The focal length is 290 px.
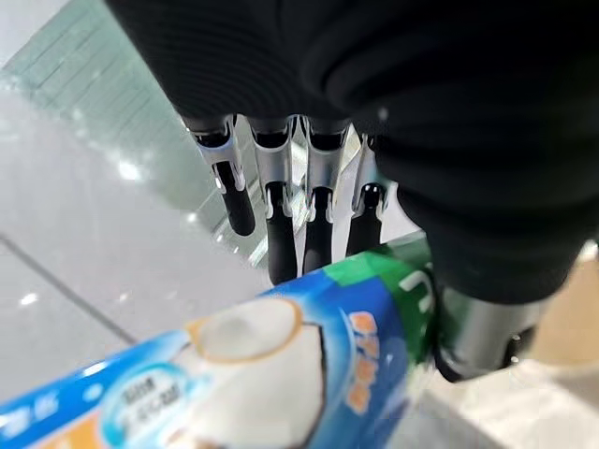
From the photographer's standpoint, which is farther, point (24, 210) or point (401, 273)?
point (24, 210)

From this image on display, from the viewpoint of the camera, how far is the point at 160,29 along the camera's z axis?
62 mm

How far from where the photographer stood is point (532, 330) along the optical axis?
0.242ft

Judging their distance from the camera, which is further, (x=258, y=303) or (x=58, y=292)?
(x=58, y=292)

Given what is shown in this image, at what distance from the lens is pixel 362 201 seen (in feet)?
0.520

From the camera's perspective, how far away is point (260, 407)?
0.056m

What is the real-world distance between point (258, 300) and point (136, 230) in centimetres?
56.1

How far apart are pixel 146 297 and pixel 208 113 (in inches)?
20.82

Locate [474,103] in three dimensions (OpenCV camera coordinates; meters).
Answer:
(0.027, -0.022, 0.048)

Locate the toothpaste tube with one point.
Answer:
(234,373)

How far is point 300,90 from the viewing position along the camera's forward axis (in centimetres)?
7.2

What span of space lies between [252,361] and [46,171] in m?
0.701

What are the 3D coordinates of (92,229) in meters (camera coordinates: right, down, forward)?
(-0.394, -0.021, 0.541)

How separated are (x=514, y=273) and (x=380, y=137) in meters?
0.040

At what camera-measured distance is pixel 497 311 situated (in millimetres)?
69

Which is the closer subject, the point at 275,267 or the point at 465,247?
the point at 465,247

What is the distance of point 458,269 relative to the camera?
2.63 inches

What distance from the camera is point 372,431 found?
6.5 centimetres
